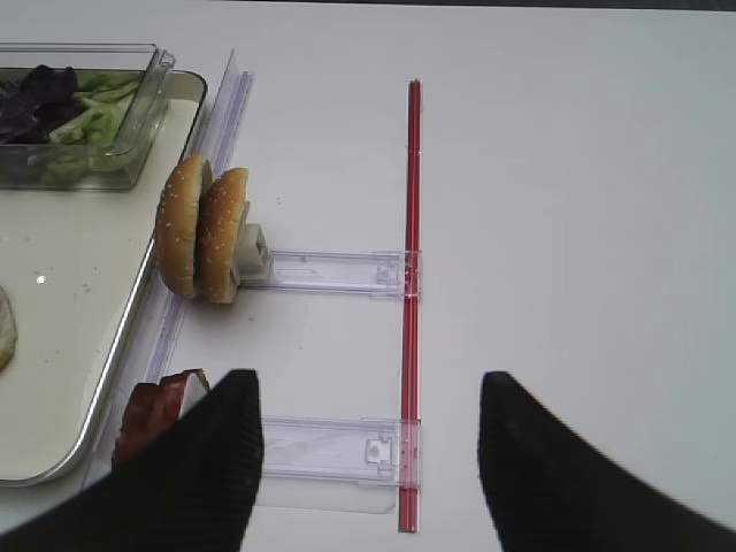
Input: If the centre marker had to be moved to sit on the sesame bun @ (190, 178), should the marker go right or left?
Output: Left.
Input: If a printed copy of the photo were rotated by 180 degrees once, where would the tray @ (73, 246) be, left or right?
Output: Right.
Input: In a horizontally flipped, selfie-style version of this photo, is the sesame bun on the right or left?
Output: Right.
